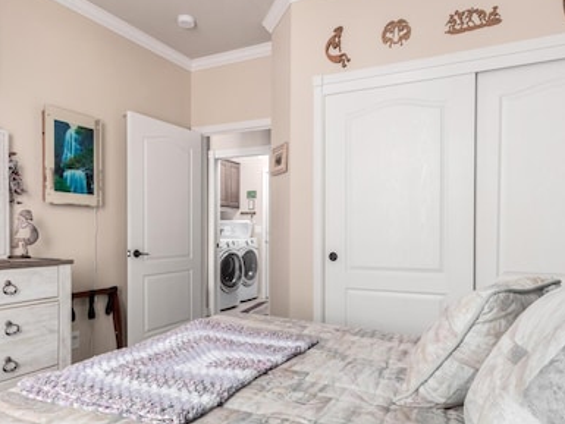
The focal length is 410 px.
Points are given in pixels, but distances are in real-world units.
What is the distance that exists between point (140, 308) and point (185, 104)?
192 centimetres

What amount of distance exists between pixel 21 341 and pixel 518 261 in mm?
2638

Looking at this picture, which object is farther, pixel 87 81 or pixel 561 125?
pixel 87 81

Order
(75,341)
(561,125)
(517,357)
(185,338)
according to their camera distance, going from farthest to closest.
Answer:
(75,341)
(561,125)
(185,338)
(517,357)

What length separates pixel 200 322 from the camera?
1.72 metres

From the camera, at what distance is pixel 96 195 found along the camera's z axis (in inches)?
115

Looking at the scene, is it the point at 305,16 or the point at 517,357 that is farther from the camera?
the point at 305,16

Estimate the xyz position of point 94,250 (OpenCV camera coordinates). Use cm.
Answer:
(-139, 28, 295)

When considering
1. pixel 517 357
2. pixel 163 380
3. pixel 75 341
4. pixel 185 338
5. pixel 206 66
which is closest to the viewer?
pixel 517 357

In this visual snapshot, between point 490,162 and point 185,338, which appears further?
point 490,162

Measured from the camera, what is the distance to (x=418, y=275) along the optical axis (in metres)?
2.50

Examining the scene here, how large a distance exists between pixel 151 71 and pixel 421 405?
3336 millimetres

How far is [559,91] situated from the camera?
2.21 m

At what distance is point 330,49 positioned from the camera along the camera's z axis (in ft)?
8.88

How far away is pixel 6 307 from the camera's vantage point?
1.90 meters

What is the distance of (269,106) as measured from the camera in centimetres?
355

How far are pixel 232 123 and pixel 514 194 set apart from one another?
235 centimetres

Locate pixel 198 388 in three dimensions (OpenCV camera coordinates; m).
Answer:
(-0.21, 0.44, 0.99)

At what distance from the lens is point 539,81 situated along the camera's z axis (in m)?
2.26

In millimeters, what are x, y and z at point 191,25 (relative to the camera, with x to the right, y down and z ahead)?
(-706, -1428, 3146)

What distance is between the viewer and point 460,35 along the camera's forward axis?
94.6 inches

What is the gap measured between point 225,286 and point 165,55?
2.84m

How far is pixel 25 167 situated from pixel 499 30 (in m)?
2.88
